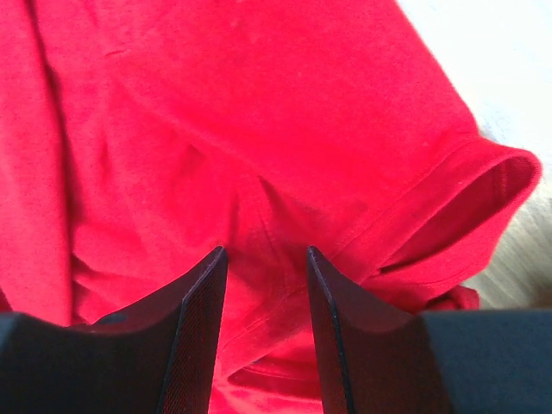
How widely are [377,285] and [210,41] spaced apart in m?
0.126

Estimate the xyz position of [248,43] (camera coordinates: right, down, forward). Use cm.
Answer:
(-1.2, -6.6, 13.5)

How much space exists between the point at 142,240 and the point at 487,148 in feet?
0.527

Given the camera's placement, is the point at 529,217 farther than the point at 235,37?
Yes

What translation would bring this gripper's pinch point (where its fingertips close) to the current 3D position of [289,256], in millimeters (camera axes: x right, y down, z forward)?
(11, 3, 11)

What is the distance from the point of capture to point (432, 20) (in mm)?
141

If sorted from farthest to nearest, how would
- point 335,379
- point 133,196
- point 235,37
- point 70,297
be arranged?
point 70,297, point 133,196, point 235,37, point 335,379

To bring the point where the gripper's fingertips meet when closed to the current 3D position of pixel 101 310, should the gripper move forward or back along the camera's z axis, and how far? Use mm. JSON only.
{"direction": "forward", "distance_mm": 58}

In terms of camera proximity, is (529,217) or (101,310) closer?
(529,217)

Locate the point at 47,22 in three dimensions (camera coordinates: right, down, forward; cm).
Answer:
(-9.8, -7.9, 14.2)

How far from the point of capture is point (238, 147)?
0.145m

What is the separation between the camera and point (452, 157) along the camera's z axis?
0.462 feet

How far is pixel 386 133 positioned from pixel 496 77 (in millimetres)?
55

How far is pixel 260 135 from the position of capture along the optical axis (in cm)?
14.6

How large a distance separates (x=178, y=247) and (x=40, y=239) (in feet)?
0.260

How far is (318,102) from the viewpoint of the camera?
0.467 ft

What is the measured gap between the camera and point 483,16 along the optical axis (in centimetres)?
13.9

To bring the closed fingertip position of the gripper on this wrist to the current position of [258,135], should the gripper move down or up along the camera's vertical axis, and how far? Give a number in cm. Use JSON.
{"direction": "up", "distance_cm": 5.1}

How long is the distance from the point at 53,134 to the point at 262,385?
6.74 inches

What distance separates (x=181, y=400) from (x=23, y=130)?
0.145 meters

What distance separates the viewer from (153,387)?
0.211 feet

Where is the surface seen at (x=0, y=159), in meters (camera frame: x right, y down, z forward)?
(-0.132, -0.023, 0.159)

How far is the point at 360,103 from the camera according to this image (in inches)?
5.58

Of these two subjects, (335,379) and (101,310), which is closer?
(335,379)

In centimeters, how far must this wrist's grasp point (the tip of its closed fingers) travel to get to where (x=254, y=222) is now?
1.7

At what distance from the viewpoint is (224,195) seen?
0.159 meters

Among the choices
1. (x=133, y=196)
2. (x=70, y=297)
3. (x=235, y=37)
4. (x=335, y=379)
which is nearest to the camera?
(x=335, y=379)
